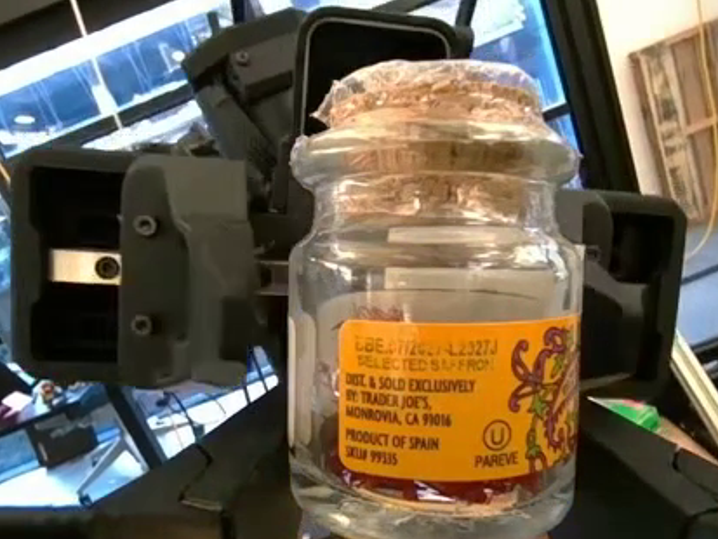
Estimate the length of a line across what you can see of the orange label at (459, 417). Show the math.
True size: about 1.8 cm
Endpoints: (457, 323), (461, 479)
Size in the image = sqrt((461 - 457)^2 + (479 - 323)^2) = 156 px
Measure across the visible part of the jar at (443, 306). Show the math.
True size: about 3.8 cm
Endpoints: (291, 306), (579, 306)
Size in the image = 579 - 291 = 288 px
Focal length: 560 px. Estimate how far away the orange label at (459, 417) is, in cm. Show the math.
Depth = focal length * true size / size in the image = 560 * 1.8 / 156 = 6.5 cm
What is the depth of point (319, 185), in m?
0.076
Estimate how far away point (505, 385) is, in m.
0.066
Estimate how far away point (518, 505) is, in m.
0.067
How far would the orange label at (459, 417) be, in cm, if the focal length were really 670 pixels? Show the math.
Depth = focal length * true size / size in the image = 670 * 1.8 / 156 = 7.7 cm
